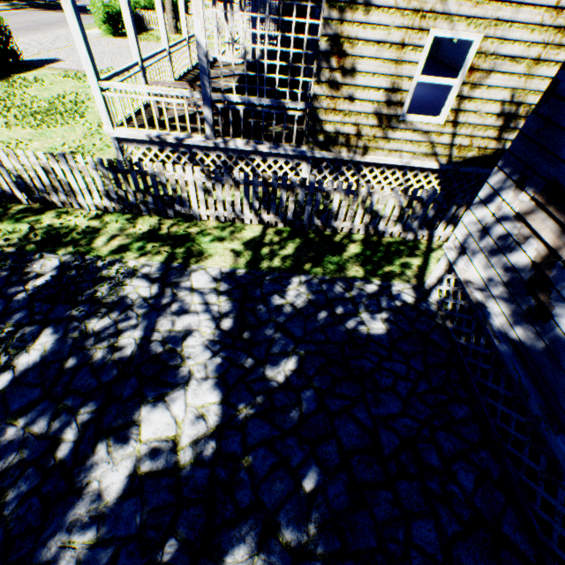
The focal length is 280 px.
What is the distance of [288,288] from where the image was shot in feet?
17.6

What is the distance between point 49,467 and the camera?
319 cm

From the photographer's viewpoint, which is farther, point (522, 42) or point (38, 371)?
point (522, 42)

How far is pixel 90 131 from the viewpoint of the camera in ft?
31.2

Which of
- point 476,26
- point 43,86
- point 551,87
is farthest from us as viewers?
point 43,86

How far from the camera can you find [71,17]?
553 cm

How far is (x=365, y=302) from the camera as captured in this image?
17.3 ft

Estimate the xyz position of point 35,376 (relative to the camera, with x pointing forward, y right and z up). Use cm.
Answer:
(387, -338, -129)

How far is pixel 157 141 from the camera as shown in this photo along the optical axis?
23.8 ft

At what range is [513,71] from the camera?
5867 mm

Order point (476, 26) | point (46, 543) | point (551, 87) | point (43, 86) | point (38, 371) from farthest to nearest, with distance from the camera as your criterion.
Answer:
1. point (43, 86)
2. point (476, 26)
3. point (38, 371)
4. point (551, 87)
5. point (46, 543)

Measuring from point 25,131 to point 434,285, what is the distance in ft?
42.1

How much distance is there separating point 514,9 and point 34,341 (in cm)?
997

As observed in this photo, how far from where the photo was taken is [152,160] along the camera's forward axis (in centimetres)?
845

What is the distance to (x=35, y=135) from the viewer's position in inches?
352

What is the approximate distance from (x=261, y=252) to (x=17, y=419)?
446 centimetres

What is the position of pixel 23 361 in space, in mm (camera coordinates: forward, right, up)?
(3992, -3662, -1117)

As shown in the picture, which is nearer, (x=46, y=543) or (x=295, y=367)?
(x=46, y=543)

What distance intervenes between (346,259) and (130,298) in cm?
426

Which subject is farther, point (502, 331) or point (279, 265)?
point (279, 265)

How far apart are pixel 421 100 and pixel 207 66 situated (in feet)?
33.0

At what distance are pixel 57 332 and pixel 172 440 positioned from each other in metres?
2.57

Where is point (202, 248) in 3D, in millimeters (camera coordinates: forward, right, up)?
(5938, -1679, 714)
